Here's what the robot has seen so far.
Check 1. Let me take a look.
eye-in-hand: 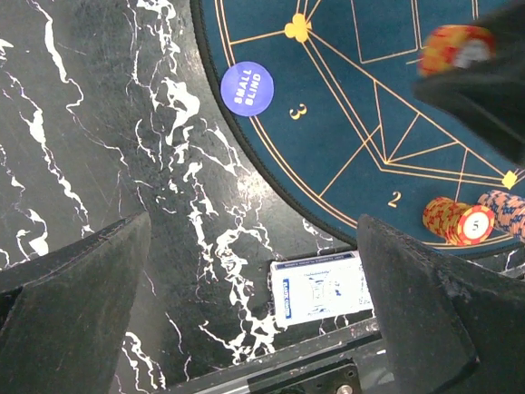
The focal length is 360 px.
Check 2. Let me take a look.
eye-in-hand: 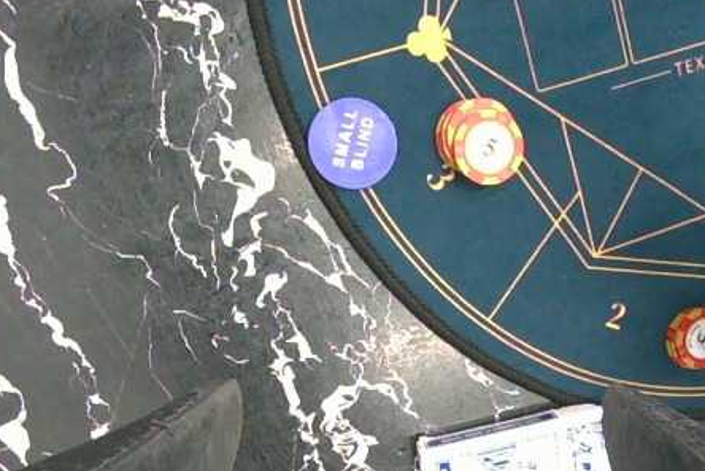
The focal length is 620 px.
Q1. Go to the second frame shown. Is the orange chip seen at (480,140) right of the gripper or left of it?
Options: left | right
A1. right

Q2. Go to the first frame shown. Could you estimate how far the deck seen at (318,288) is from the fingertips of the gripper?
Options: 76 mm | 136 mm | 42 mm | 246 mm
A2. 246 mm

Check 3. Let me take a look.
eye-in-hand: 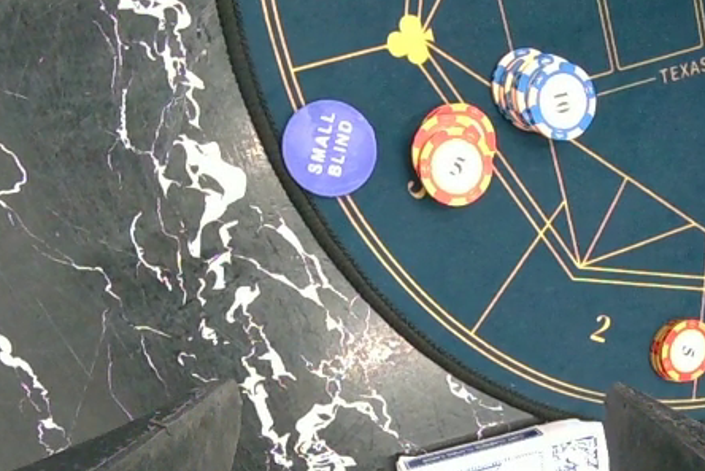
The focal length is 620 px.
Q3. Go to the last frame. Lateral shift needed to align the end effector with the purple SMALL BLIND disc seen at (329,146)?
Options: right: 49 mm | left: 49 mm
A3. left: 49 mm

